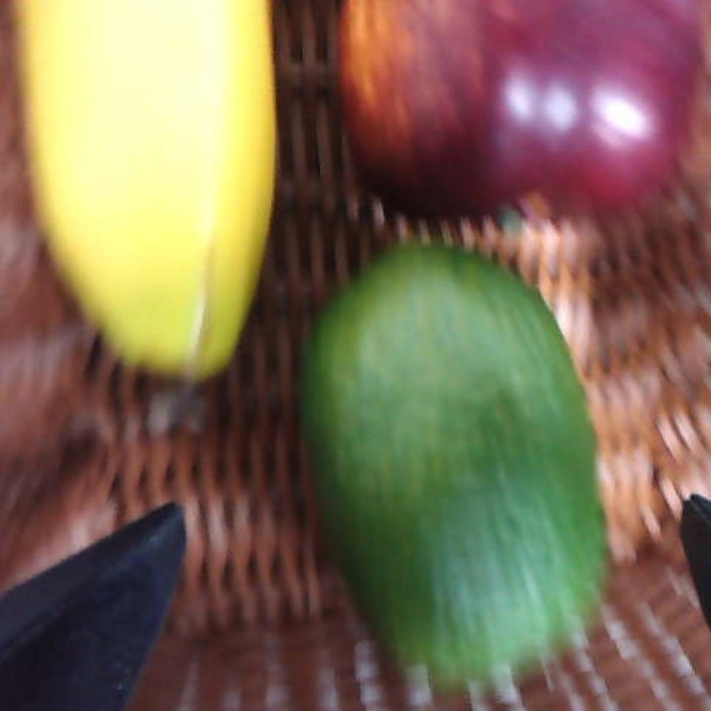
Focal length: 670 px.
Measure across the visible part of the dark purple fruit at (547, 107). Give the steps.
Real size ≈ 5.8 cm
Edge pixels: (345, 107), (692, 107)
Apparent size = 692 - 345 = 347 px
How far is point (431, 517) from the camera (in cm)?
10.9
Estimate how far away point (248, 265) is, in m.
0.12
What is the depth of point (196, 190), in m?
0.11
